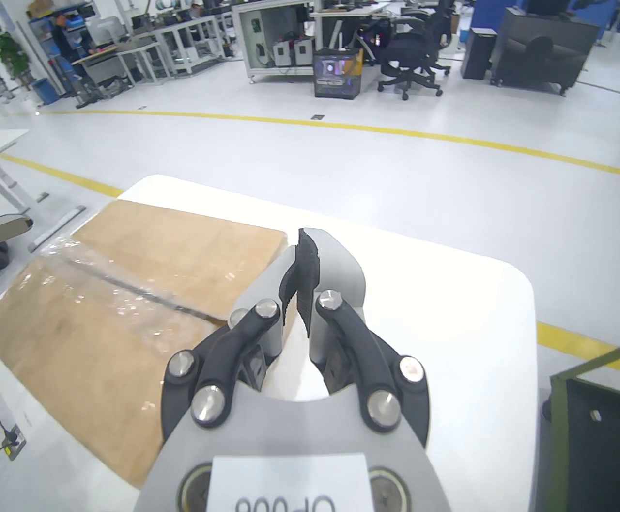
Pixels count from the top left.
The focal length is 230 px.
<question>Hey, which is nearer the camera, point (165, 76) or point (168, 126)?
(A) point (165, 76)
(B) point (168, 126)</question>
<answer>(B) point (168, 126)</answer>
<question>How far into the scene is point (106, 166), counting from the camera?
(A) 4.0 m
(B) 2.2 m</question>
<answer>(B) 2.2 m</answer>
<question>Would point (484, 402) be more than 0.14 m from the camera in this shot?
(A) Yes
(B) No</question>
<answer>(A) Yes</answer>
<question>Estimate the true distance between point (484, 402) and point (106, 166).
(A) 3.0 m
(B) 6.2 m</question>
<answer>(A) 3.0 m</answer>
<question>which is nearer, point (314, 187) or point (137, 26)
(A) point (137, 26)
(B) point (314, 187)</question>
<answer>(B) point (314, 187)</answer>
